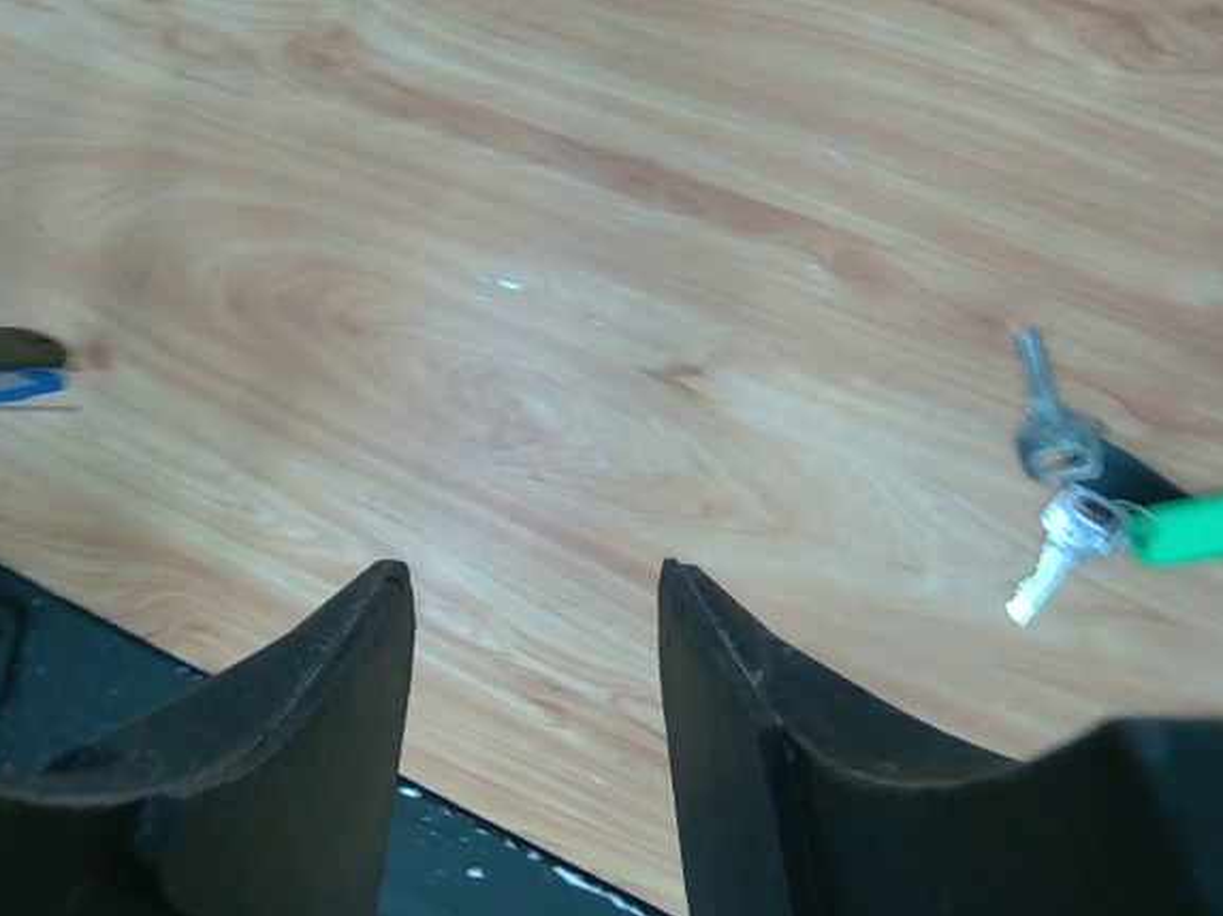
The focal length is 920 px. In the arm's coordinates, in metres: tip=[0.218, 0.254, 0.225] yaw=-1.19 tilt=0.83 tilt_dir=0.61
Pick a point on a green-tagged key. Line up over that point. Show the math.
Green-tagged key: at (1187, 530)
Where the gripper would land: (659, 476)
Error right in the picture ≈ 0.179 m
Error up in the picture ≈ -0.016 m
Picture right, in the arm's axes = (cos(yaw), sin(yaw)) = (cos(-1.19), sin(-1.19)) = (0.372, -0.928)
Picture up, in the arm's axes = (-sin(yaw), cos(yaw)) = (0.928, 0.372)
Move = error right × picture right + error up × picture up = 0.179 × (0.372, -0.928) + (-0.016) × (0.928, 0.372) = (0.052, -0.172) m
New position = tip + move = (0.218, 0.254) + (0.052, -0.172) = (0.270, 0.082) m
Distance to move = √(0.052² + (-0.172)²) = 0.180 m
Already lined up (within 0.02 m)? 0.180 ≥ 0.02, so no
